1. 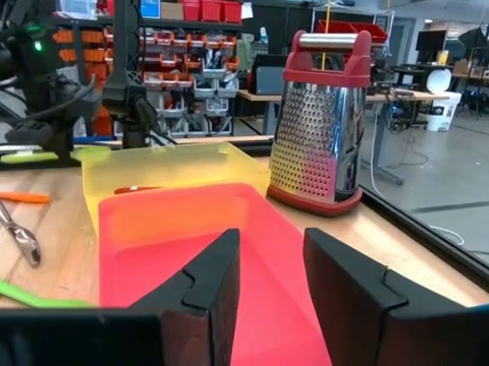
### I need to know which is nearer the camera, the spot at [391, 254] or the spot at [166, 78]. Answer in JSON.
{"value": "spot at [391, 254]"}

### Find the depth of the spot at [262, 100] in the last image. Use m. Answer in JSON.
{"value_m": 2.39}

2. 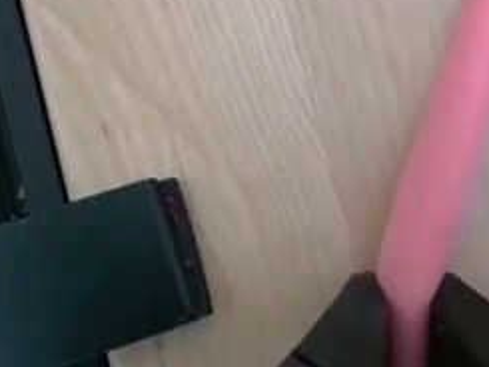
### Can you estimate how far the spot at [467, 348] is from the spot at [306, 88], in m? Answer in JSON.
{"value_m": 0.04}

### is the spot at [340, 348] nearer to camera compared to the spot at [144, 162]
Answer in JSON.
{"value": true}

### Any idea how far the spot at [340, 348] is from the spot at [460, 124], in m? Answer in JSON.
{"value_m": 0.03}

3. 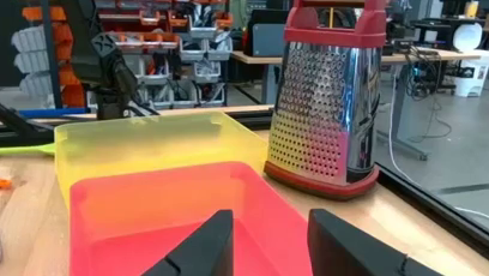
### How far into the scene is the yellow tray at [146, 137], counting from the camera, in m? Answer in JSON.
{"value_m": 0.62}

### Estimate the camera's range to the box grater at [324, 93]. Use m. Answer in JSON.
{"value_m": 0.49}

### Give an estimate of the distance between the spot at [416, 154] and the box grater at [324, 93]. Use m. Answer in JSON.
{"value_m": 2.88}

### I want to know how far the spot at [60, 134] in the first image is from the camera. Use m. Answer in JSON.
{"value_m": 0.59}

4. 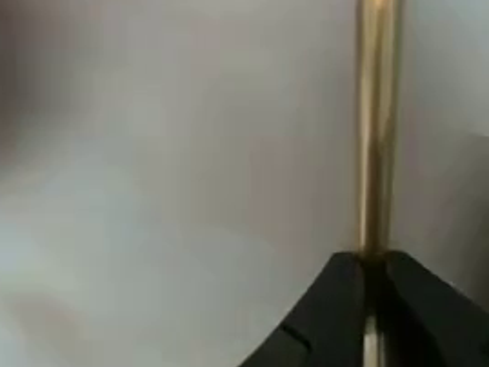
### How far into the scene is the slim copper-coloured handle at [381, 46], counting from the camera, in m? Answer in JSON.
{"value_m": 0.11}

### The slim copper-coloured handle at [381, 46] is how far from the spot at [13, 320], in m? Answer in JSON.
{"value_m": 0.10}

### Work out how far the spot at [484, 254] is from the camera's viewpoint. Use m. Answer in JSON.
{"value_m": 0.11}

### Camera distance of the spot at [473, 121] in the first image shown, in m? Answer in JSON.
{"value_m": 5.31}

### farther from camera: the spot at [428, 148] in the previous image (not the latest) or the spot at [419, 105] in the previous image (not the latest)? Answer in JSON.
{"value": "spot at [419, 105] in the previous image (not the latest)"}

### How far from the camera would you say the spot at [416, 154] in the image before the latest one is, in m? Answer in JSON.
{"value_m": 3.08}

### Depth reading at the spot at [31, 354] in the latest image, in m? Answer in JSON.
{"value_m": 0.14}

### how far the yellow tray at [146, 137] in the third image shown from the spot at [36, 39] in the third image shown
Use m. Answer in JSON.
{"value_m": 2.18}

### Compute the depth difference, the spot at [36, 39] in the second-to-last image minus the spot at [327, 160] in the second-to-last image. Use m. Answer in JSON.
{"value_m": 1.87}

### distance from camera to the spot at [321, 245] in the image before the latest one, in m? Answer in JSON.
{"value_m": 0.09}

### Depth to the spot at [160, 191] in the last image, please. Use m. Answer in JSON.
{"value_m": 0.12}

